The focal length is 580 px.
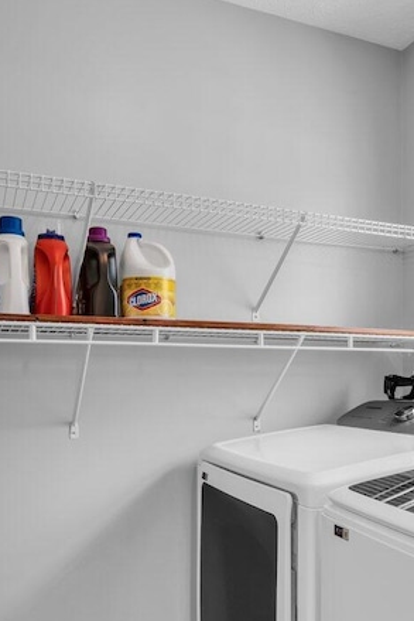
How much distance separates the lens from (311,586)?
3.95 ft

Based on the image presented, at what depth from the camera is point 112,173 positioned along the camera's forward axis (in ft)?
6.48

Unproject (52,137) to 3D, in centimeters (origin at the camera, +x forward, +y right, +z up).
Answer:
(192, -48, 54)

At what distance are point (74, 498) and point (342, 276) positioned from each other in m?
1.30

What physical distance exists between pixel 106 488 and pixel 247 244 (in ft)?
3.21

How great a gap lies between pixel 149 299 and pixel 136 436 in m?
0.51

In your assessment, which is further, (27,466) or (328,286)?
(328,286)

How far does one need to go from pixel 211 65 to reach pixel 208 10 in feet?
0.64

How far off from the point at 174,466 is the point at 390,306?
3.70ft

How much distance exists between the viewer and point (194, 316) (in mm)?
2007

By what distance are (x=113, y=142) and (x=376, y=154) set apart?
1.10 metres

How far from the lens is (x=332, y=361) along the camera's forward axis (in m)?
2.19

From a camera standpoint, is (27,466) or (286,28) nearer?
(27,466)

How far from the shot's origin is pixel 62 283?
64.7 inches

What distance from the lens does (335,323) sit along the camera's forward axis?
88.9 inches

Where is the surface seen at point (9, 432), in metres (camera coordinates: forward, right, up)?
(1.76, -0.59, -0.38)

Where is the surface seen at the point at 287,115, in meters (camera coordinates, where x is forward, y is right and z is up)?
(2.25, 0.31, 0.73)

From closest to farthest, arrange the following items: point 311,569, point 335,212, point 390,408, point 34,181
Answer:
point 311,569, point 34,181, point 390,408, point 335,212

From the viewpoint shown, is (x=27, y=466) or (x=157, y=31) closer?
(x=27, y=466)

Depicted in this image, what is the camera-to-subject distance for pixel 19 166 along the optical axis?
187cm

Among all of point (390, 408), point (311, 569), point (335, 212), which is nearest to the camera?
point (311, 569)

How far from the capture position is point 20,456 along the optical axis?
1.76 meters

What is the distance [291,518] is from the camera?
1.27 metres
